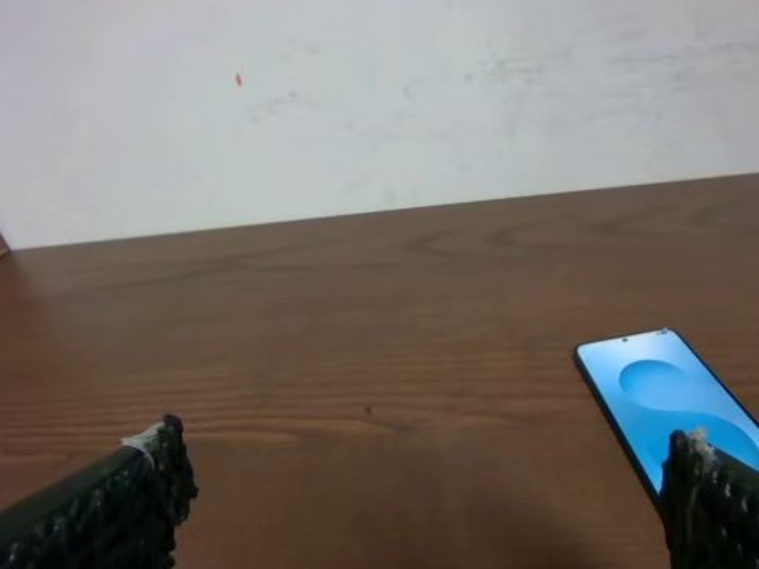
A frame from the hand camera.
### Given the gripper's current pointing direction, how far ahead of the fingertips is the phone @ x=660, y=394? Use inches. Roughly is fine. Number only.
7

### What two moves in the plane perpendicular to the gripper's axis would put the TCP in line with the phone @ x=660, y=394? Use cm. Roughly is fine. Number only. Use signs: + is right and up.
+14, -12

